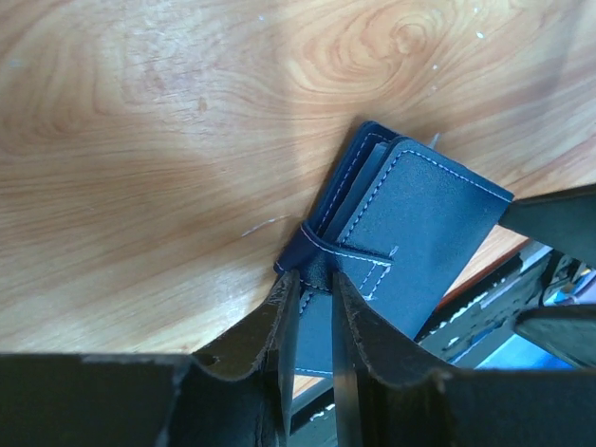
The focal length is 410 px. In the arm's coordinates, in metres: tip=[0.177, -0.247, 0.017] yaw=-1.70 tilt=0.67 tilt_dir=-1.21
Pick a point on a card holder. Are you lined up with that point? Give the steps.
Card holder: pixel (406, 214)
Going straight down, the gripper lands at: (294, 261)
Offset right in the picture ≈ 0.033 m
Offset up in the picture ≈ 0.021 m
Picture right, in the arm's axes = (cos(yaw), sin(yaw)) = (cos(-1.70), sin(-1.70)) = (-0.129, -0.992)
Picture up, in the arm's axes = (-sin(yaw), cos(yaw)) = (0.992, -0.129)
Move = offset right × picture right + offset up × picture up = 0.033 × (-0.129, -0.992) + 0.021 × (0.992, -0.129) = (0.017, -0.035) m
Target = tip + move = (0.177, -0.247) + (0.017, -0.035) = (0.194, -0.282) m
Distance to move = √(0.017² + (-0.035)²) = 0.039 m
Lined up (within 0.02 m)? 0.039 ≥ 0.02, so no
